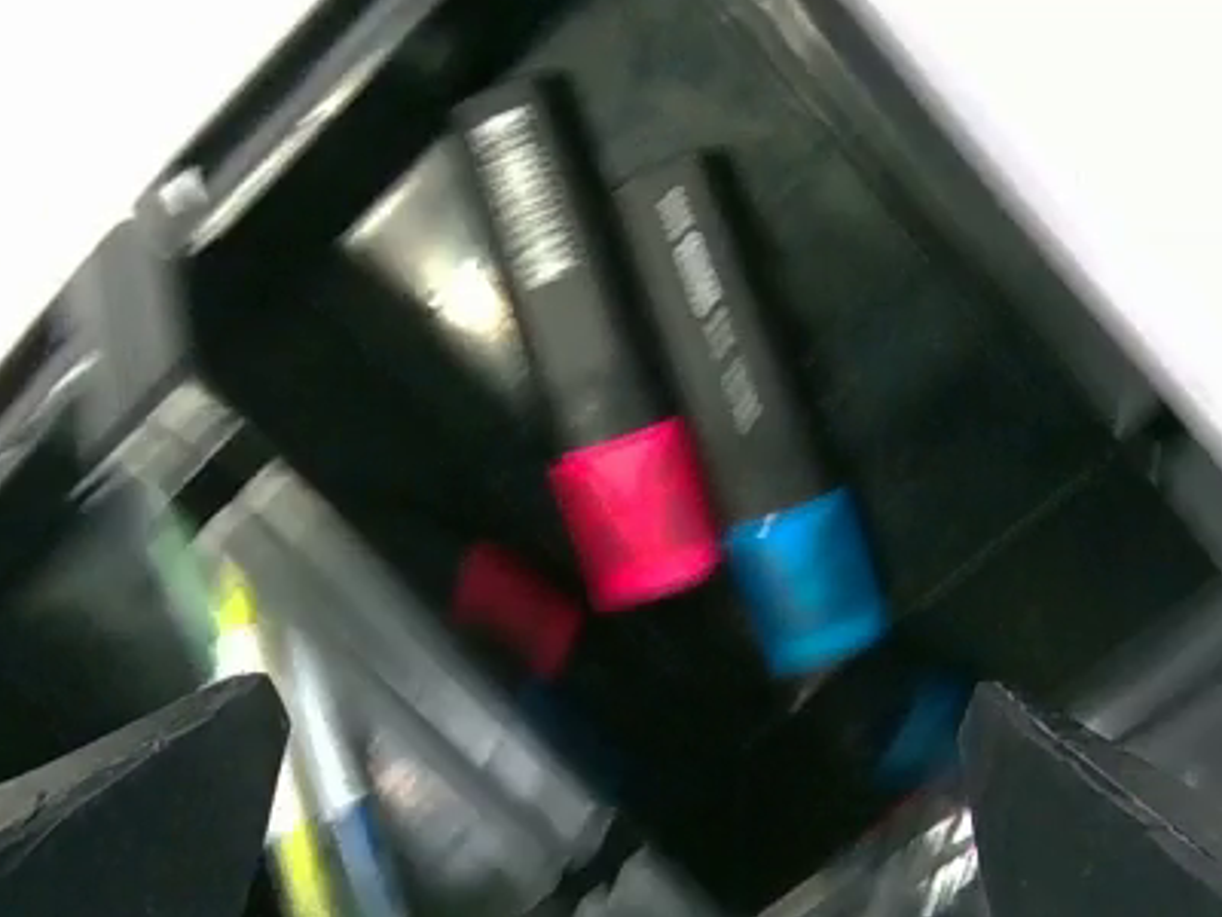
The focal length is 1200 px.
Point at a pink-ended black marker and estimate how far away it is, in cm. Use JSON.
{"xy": [624, 478], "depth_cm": 24.3}
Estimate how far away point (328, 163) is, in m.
0.22
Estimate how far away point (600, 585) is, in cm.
24.9
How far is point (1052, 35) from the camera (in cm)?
23.3
